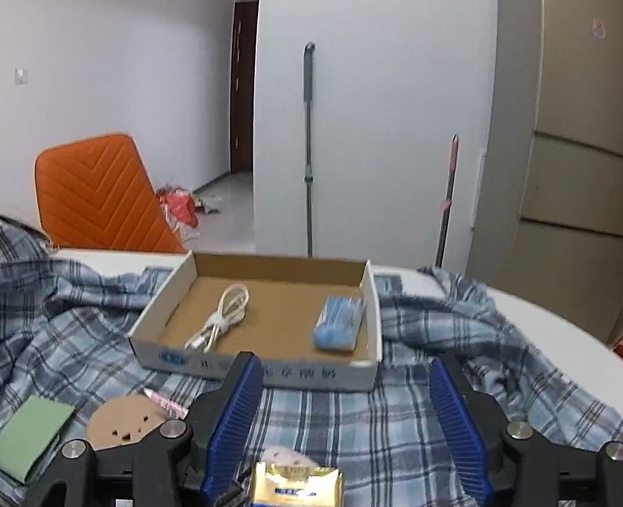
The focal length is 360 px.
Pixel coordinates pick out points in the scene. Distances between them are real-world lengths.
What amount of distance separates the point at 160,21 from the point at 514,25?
2683mm

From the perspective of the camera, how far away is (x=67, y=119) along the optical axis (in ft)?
5.509

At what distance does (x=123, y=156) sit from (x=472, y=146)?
126.2 cm

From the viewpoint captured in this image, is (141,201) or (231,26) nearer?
(141,201)

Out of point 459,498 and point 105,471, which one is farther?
point 459,498

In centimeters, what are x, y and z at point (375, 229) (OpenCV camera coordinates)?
(27.0, -10.2, 150.3)

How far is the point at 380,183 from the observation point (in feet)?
4.659

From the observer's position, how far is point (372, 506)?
0.664ft

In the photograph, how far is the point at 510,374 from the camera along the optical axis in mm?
283

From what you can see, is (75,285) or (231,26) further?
(231,26)

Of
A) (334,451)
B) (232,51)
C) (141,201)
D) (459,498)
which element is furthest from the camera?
(232,51)

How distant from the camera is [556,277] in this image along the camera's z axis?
915 mm

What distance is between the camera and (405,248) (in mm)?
1510

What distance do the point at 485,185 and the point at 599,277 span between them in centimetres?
56.8

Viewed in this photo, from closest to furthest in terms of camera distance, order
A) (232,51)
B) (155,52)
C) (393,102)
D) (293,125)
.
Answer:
1. (393,102)
2. (293,125)
3. (155,52)
4. (232,51)

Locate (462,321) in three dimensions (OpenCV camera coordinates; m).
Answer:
(0.154, 0.069, 0.338)

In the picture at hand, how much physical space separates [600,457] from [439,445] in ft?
0.750

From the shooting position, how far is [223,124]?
12.879ft

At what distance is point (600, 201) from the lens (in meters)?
0.789

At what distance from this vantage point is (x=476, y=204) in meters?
1.370

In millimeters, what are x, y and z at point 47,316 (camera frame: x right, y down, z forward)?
(-339, 75, 358)

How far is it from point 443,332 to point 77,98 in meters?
2.354

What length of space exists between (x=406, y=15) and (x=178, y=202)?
1.965 meters
